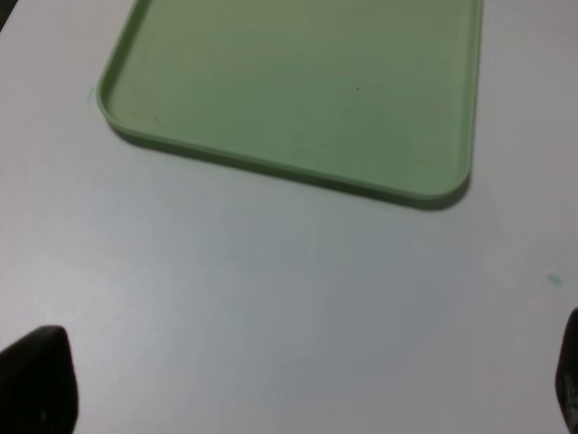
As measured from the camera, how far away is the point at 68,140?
41.2 cm

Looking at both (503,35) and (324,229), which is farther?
(503,35)

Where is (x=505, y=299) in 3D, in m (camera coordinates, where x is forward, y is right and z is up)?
(0.390, 0.144, -0.055)

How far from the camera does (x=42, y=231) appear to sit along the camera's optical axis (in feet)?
1.247

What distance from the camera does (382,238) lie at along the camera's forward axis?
0.401 m

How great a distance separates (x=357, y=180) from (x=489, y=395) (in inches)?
6.38

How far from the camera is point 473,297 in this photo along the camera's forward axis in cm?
38.8

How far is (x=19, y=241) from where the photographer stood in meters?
0.376

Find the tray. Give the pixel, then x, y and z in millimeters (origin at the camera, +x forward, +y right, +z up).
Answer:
[309,70], at (458, 16, 115)

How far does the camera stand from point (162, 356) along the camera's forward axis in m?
0.352

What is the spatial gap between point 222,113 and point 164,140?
0.161 ft

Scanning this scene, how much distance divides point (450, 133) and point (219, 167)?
0.177 metres

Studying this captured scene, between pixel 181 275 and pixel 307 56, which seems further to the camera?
pixel 307 56

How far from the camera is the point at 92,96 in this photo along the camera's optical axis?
42.9 cm

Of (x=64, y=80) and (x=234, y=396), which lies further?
(x=64, y=80)

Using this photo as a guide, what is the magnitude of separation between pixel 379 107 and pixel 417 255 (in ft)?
0.404

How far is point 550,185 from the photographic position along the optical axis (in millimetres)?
434

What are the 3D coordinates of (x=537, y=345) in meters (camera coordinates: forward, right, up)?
(0.104, 0.044, -0.023)
